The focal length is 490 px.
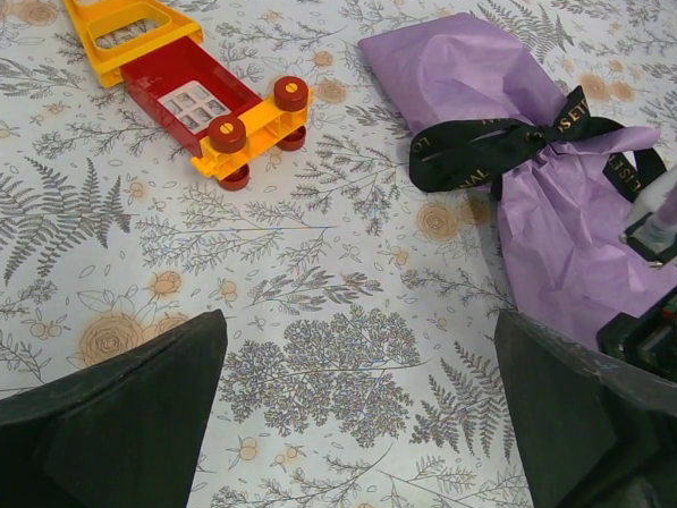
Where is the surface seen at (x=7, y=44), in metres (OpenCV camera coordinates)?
(-0.272, -0.172, 0.415)

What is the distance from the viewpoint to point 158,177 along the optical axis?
15.72 inches

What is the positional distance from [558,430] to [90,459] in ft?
0.29

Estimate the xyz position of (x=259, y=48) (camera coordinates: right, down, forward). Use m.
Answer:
(-0.075, -0.195, 0.469)

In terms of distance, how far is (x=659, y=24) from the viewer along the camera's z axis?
625mm

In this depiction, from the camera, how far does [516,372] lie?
125mm

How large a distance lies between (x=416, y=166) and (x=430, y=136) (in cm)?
2.8

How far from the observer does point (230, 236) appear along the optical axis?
1.290 feet

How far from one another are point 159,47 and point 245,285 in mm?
212

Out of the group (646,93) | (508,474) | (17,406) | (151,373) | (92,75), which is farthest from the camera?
(646,93)

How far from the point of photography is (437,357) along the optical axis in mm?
390

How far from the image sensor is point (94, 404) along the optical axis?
0.263ft

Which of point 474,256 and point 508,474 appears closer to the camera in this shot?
point 508,474

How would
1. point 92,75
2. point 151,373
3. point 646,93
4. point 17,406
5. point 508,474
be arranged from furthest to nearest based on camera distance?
1. point 646,93
2. point 92,75
3. point 508,474
4. point 151,373
5. point 17,406

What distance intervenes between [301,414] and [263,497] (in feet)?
0.19

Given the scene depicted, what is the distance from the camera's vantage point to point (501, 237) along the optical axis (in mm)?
410

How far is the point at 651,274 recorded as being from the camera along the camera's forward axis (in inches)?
16.40

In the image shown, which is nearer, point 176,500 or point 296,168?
point 176,500

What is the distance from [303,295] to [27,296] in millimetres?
192

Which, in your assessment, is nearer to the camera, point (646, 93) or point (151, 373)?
point (151, 373)

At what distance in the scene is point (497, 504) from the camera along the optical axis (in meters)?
0.36

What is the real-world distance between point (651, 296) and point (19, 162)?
1.713ft

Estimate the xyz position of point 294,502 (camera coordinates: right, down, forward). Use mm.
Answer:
(-30, 170, 331)
